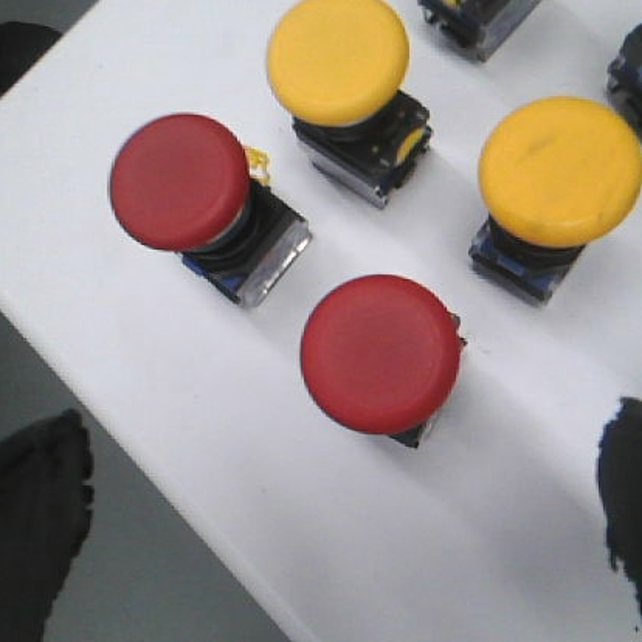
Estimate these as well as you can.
Is the red button at (x=382, y=343) located up or down from the yellow button at (x=337, y=48), as seen in the picture?
down
Is the red button at (x=382, y=343) too wide for fingers limited to a 9 cm opening?
no
